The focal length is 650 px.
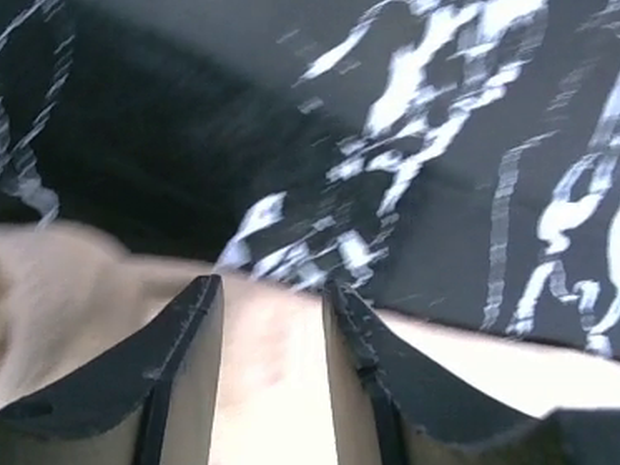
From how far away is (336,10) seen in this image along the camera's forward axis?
15.9 cm

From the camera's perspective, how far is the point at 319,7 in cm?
15.6

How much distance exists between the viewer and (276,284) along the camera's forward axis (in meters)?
0.172

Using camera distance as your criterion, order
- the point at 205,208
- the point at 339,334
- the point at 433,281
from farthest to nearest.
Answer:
1. the point at 433,281
2. the point at 205,208
3. the point at 339,334

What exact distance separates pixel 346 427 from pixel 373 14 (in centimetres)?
10.2

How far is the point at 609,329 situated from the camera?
258mm

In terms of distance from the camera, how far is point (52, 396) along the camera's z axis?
0.077 m

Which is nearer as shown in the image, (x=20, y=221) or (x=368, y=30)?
(x=20, y=221)

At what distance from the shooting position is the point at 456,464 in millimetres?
50

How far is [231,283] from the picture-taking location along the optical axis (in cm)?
16.3

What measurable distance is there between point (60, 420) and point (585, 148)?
7.92 inches

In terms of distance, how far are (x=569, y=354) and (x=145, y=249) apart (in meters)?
0.172

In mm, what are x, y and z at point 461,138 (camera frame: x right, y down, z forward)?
(44, -28, 191)

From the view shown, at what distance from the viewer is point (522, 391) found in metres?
0.235

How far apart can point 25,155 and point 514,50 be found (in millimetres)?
140

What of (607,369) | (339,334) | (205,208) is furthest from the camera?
(607,369)

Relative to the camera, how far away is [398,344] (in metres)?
0.102

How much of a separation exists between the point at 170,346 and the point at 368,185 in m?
0.093

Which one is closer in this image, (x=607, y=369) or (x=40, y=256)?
(x=40, y=256)

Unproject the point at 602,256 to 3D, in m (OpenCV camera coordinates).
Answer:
(0.108, 0.009, 0.243)

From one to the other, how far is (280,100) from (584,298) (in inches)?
5.90

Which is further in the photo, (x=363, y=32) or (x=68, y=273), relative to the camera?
(x=363, y=32)

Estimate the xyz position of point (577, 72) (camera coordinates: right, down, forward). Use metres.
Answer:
(0.086, -0.052, 0.209)
